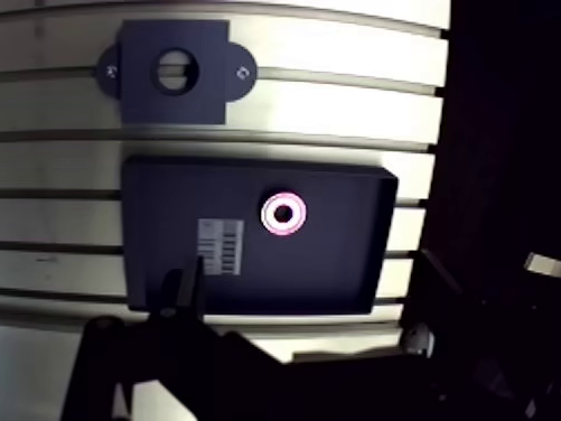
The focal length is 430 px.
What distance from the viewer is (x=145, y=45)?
26.9cm

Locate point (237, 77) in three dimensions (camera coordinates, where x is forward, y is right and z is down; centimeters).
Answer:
(30.1, -3.0, -9.6)

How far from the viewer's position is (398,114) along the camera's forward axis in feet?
1.112

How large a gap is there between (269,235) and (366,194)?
0.088 meters

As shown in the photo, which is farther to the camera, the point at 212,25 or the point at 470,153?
the point at 470,153

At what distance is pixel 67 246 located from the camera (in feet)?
1.118

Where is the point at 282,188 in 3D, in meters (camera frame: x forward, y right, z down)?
(0.341, 0.002, -0.017)

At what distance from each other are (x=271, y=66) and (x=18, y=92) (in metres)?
0.202

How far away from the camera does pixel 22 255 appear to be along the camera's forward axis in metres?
0.332

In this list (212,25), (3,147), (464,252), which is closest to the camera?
(212,25)

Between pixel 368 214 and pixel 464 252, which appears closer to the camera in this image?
pixel 368 214

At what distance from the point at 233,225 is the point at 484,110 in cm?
124.0

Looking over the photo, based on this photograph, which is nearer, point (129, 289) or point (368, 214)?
point (129, 289)

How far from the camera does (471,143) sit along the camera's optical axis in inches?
52.13

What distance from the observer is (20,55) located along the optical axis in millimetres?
274

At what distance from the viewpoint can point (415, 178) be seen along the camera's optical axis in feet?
1.184

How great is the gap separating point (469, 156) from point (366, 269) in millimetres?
1137

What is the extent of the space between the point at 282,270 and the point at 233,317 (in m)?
0.065

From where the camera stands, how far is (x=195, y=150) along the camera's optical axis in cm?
32.7

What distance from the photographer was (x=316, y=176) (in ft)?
1.120

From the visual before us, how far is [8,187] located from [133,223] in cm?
12.3

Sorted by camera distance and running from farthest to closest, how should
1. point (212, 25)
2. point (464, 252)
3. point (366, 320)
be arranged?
point (464, 252)
point (366, 320)
point (212, 25)

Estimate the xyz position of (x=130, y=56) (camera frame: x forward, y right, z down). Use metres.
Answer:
(0.270, -0.101, -0.107)
